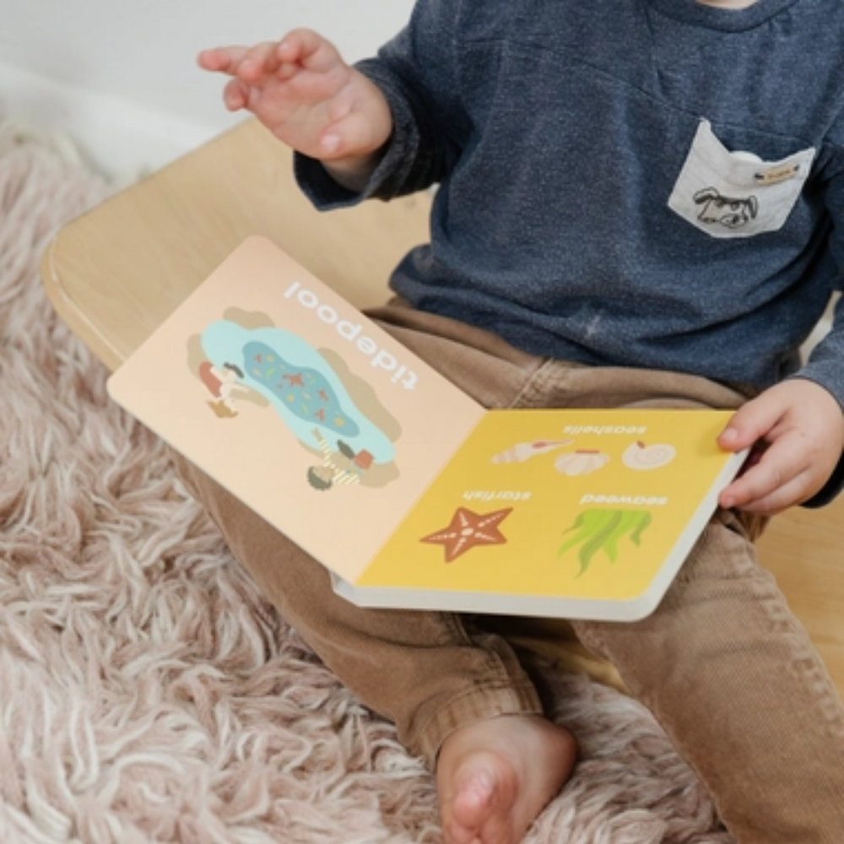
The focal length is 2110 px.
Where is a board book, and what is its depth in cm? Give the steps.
Position in the image: (417, 455)
Opposite edges: (133, 354), (685, 556)
Size in the image = sqrt((685 - 133)^2 + (556 - 354)^2) = 588 px
Real size: about 29.0 cm
Depth = focal length * real size / size in the image = 2110 * 29.0 / 588 = 104.1 cm
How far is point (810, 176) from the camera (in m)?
1.098
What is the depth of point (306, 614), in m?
1.098
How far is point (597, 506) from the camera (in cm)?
98.4
